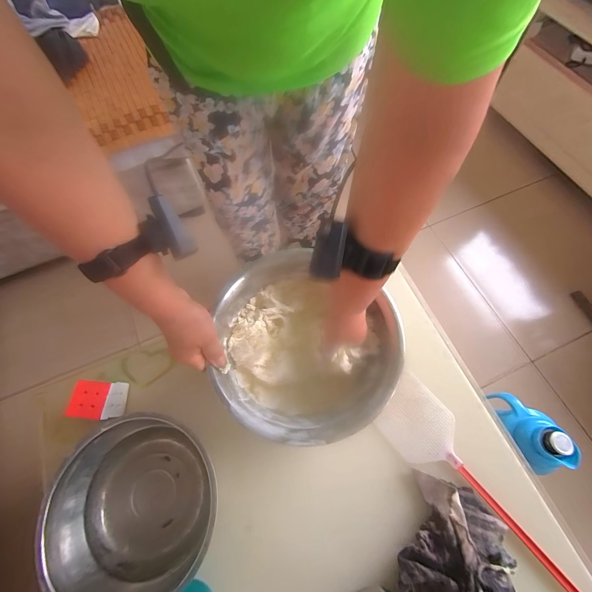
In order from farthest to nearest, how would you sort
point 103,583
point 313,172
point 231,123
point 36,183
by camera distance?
1. point 313,172
2. point 231,123
3. point 103,583
4. point 36,183

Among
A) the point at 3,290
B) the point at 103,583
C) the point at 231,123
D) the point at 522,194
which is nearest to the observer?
the point at 103,583

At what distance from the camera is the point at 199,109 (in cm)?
46.9

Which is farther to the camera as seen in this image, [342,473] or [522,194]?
[522,194]

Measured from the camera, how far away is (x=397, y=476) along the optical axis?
43.1 cm

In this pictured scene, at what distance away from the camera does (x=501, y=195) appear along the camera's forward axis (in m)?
1.264

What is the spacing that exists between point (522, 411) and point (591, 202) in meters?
1.045

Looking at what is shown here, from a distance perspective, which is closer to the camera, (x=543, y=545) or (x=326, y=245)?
(x=326, y=245)

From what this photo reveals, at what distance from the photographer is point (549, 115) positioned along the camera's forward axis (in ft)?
3.584

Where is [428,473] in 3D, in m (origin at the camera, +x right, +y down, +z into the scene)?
(0.200, 0.269, 0.423)

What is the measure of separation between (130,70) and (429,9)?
1308 millimetres

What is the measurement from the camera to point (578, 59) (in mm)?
980

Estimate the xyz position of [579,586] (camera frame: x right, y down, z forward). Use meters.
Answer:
(0.378, 0.386, 0.372)

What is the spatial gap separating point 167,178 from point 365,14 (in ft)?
2.533

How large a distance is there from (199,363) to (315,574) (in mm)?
350

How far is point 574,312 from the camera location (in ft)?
3.255

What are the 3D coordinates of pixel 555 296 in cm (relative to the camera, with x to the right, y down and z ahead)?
(98.5, 0.2, 105.8)

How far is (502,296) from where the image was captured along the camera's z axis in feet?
3.894

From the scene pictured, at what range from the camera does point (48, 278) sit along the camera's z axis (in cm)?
97.7

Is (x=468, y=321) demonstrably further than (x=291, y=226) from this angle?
Yes

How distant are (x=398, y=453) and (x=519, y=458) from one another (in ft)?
0.628

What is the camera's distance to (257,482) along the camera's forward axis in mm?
465

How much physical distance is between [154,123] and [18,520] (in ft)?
4.182
